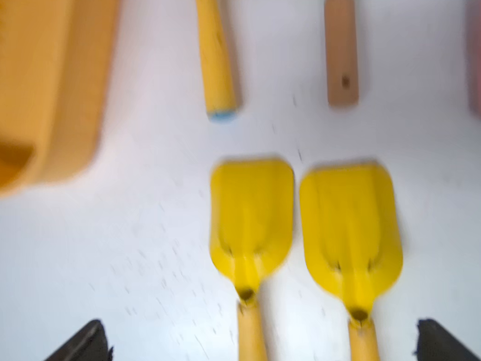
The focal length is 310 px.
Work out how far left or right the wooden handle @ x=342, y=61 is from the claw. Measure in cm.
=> Right by 6.2 cm.
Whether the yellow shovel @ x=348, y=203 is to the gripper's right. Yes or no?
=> Yes.
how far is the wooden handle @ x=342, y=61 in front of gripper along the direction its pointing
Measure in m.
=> About 0.178 m.
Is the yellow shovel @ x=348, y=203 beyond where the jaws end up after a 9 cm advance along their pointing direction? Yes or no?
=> Yes.
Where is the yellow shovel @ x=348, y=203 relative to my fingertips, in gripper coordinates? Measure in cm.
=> Right by 6.4 cm, down by 4.0 cm and forward by 12.6 cm.
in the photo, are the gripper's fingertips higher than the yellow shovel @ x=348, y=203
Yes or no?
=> No.
